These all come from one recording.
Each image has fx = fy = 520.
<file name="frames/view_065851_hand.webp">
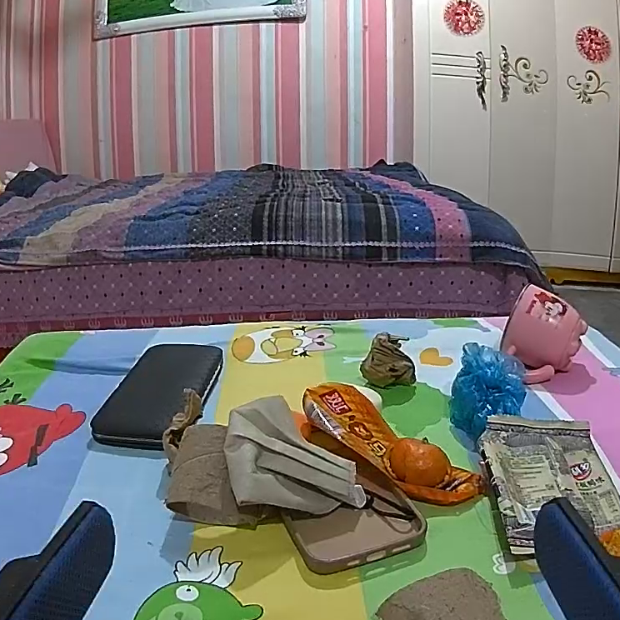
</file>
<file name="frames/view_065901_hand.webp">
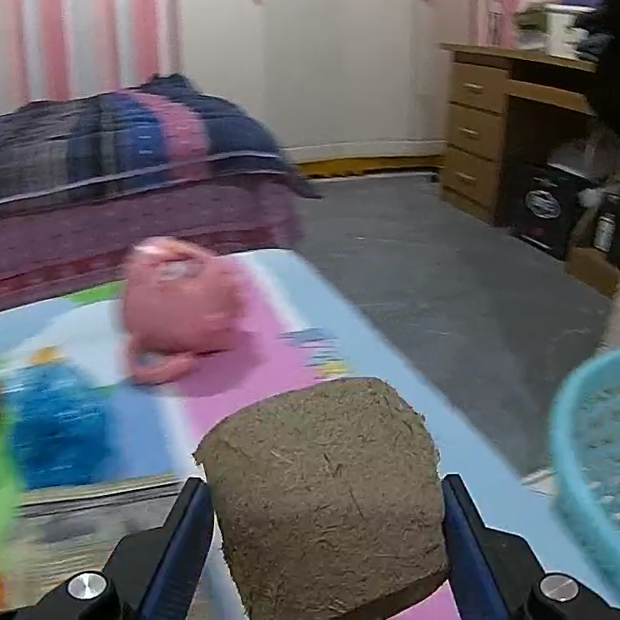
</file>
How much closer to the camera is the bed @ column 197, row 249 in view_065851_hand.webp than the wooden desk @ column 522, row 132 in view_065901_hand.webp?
585 millimeters
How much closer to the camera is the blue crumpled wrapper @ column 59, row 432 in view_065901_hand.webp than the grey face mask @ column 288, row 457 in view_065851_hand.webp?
45 millimeters
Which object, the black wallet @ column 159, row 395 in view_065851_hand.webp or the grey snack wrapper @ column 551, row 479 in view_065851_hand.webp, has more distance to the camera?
the black wallet
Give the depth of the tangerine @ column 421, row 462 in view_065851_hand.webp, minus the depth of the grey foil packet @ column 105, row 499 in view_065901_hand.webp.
92 millimeters
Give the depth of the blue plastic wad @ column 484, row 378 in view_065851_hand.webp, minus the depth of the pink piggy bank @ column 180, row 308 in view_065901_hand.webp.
63 millimeters
